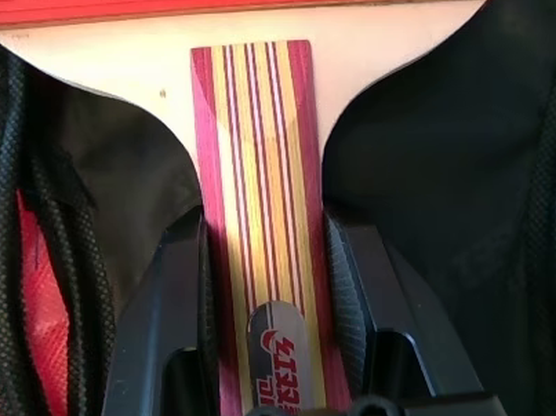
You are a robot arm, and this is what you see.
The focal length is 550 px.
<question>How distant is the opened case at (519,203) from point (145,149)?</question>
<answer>The distance is about 9.4 cm.</answer>
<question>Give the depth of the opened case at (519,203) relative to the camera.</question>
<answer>13.5 cm from the camera.</answer>
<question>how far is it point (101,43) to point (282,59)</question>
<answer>It comes to 3.8 cm.</answer>
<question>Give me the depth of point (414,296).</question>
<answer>9.1 cm, roughly.</answer>
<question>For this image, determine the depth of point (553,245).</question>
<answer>Somewhere near 13.0 cm.</answer>
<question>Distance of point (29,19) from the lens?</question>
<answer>11.0 cm from the camera.</answer>
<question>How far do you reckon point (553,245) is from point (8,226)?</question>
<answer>approx 13.1 cm</answer>
